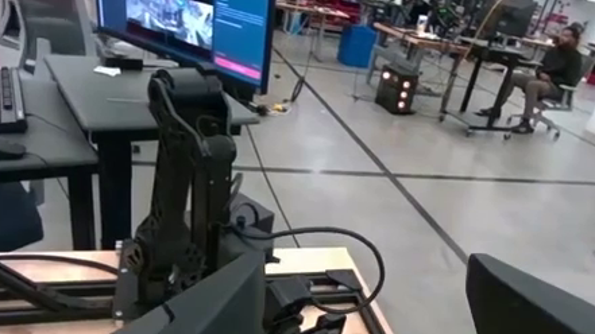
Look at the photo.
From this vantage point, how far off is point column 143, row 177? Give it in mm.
Approximately 2758 mm.
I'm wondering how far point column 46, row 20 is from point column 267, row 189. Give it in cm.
Around 156.3 cm.
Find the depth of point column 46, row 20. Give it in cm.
Point column 46, row 20 sits about 246.2 cm away.
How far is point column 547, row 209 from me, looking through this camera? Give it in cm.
The camera is 348.1 cm from point column 547, row 209.
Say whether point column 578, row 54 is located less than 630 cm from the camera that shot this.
yes
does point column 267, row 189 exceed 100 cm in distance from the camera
yes
